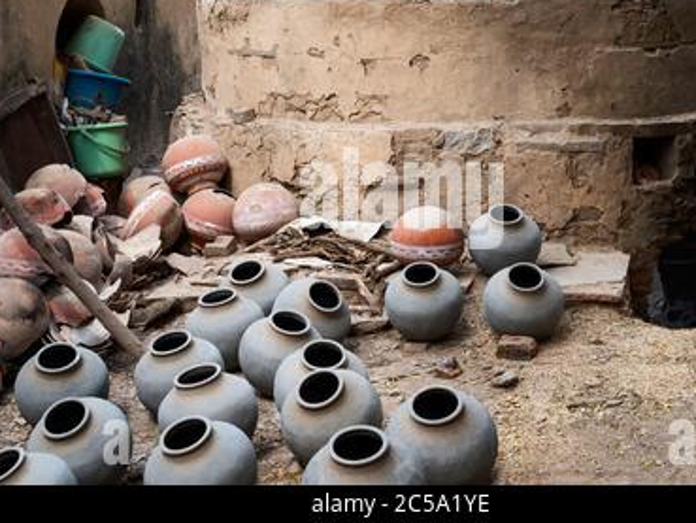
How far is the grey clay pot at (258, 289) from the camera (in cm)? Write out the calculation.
Edges: (232, 264), (275, 299)
Real size ≈ 26.5 cm
Apparent size = √((275 − 232)² + (299 − 264)²) = 55 px
Focal length ≈ 1030 px
Distance = focal length × real size / apparent size = 1030 × 26.5 / 55 = 496.3 cm
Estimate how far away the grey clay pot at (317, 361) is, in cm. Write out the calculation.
Edges: (272, 398), (366, 366)
Real size ≈ 38.7 cm
Apparent size = √((366 − 272)² + (398 − 366)²) = 99 px
Distance = focal length × real size / apparent size = 1030 × 38.7 / 99 = 402.6 cm
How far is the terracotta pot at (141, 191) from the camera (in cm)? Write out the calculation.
Edges: (119, 207), (165, 182)
Real size ≈ 33.3 cm
Apparent size = √((165 − 119)² + (207 − 182)²) = 52 px
Distance = focal length × real size / apparent size = 1030 × 33.3 / 52 = 659.6 cm
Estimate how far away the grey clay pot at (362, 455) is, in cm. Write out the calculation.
Edges: (303, 474), (423, 474)
Real size ≈ 36.8 cm
Apparent size = 423 − 303 = 120 px
Distance = focal length × real size / apparent size = 1030 × 36.8 / 120 = 315.9 cm
